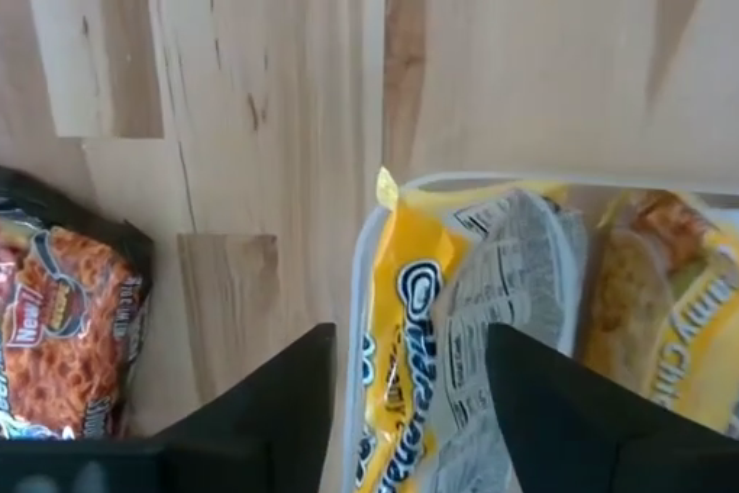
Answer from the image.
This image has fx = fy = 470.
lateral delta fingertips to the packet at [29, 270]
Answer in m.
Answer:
Left 0.141m
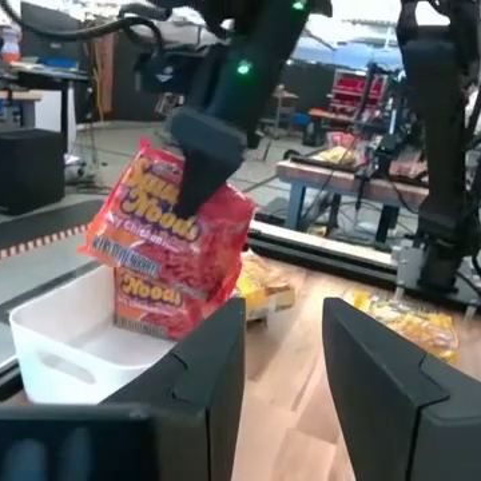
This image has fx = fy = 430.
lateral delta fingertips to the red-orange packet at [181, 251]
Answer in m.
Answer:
Left 0.076m
